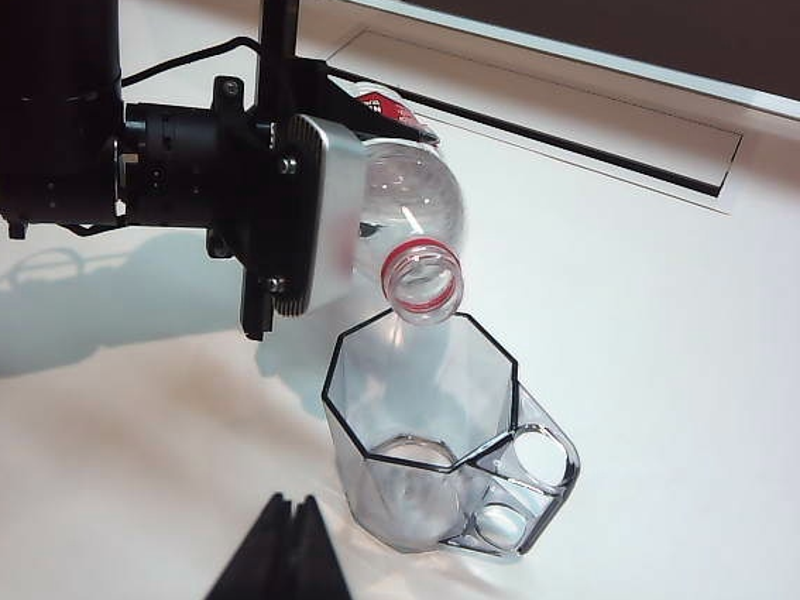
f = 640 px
<question>Is the bottle @ (412, 212) within a radius of 500 mm around the gripper fingertips? Answer yes or no.</question>
<answer>yes</answer>
